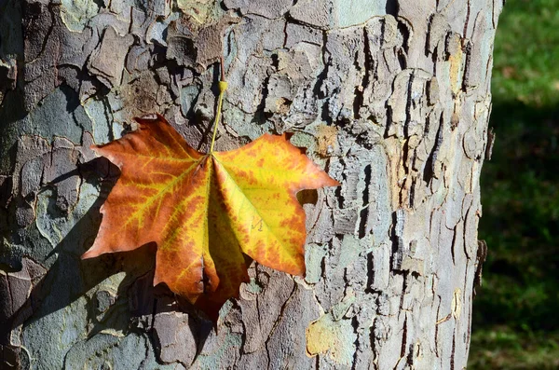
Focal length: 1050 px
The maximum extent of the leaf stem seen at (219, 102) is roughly 6 cm.
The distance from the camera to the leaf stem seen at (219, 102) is 71 cm.
